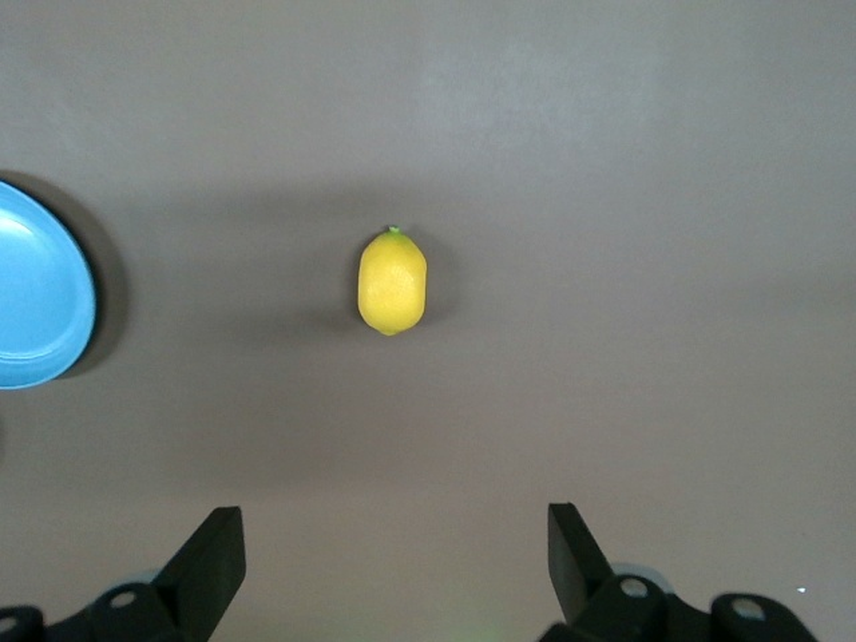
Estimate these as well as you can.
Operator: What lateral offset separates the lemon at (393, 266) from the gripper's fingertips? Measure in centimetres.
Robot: 1.7 cm to the left
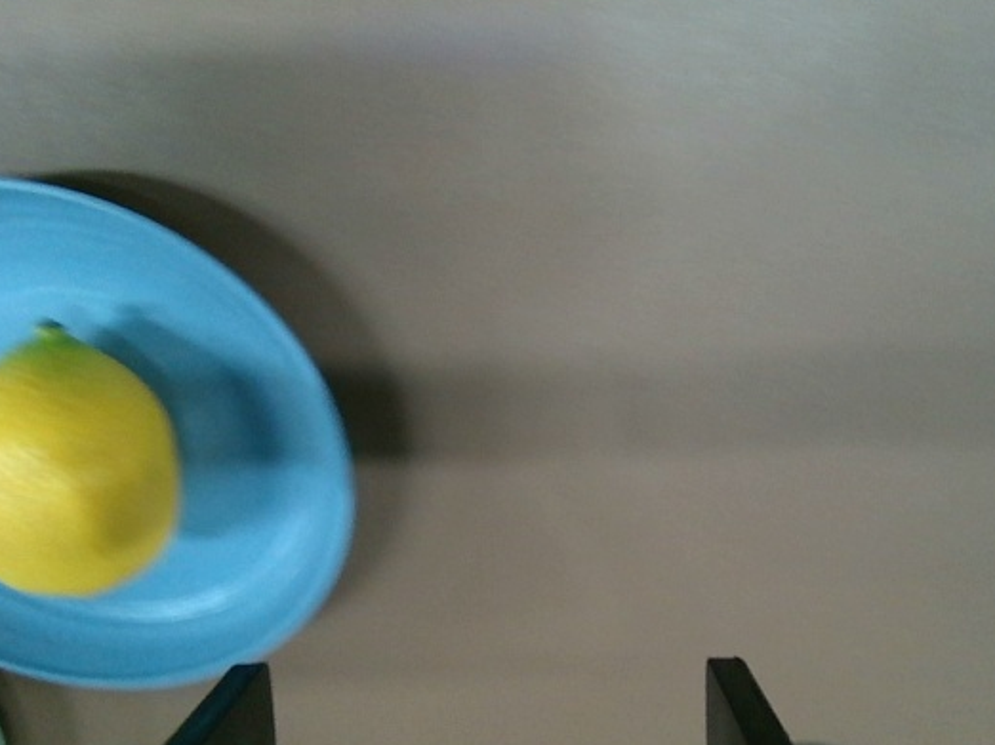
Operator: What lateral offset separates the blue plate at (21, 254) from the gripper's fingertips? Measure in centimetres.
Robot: 15.7 cm to the left
